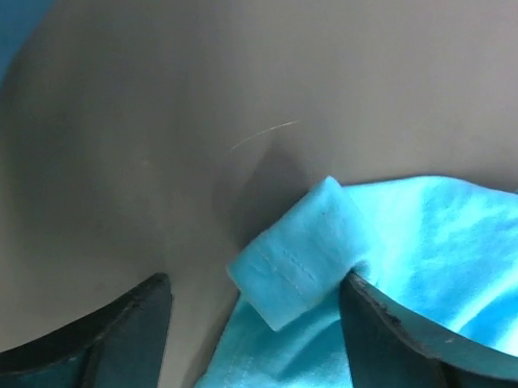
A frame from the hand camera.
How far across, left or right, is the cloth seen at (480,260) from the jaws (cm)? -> Right: 9.0 cm.
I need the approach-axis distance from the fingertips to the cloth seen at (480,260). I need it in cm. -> About 1.4 cm.
